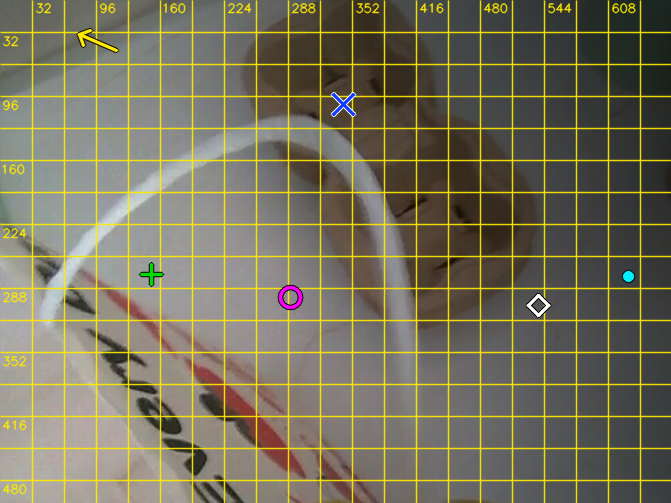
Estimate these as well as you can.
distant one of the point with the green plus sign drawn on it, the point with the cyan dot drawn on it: point with the green plus sign drawn on it
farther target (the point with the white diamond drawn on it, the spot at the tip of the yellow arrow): spot at the tip of the yellow arrow
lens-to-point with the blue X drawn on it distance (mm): 420
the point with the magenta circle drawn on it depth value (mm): 426
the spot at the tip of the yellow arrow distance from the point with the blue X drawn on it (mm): 275
